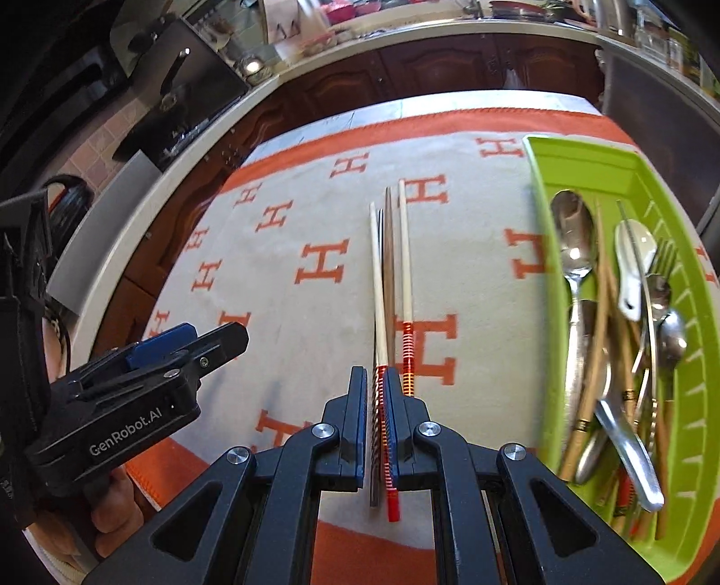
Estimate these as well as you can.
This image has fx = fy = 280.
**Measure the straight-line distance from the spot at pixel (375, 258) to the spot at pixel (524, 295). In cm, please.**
11.2 cm

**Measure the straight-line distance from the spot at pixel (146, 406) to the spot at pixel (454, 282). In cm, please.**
18.4 cm

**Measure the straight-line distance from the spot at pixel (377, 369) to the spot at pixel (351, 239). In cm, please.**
12.1 cm

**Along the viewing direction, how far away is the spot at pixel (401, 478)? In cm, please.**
6.6 cm

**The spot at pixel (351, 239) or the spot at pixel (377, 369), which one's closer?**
the spot at pixel (377, 369)

